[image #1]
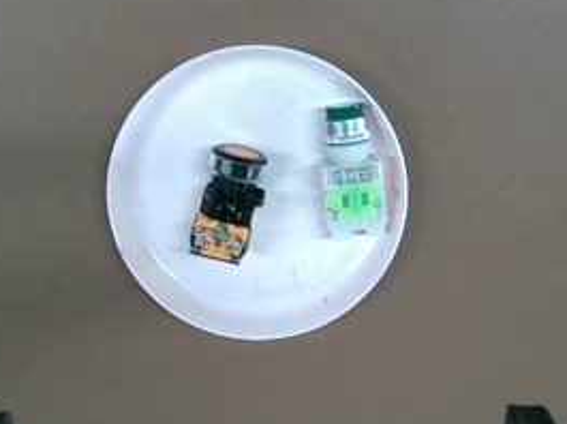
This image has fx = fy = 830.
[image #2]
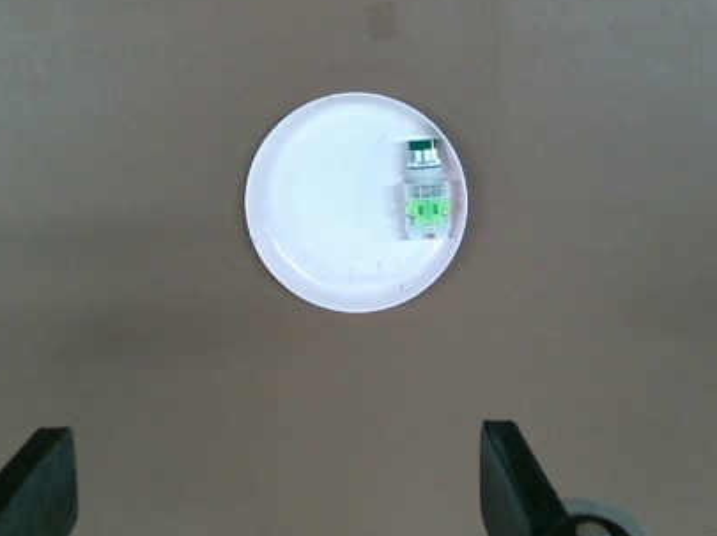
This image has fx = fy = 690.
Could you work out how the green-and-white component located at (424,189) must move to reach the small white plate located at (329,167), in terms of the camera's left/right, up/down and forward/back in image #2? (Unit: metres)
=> left 0.075 meters, up 0.019 meters and forward 0.031 meters
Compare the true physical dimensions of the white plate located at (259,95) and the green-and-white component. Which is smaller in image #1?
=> the green-and-white component
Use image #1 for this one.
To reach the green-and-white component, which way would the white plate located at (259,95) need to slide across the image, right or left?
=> right
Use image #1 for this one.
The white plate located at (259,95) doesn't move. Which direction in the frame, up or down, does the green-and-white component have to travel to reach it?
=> up
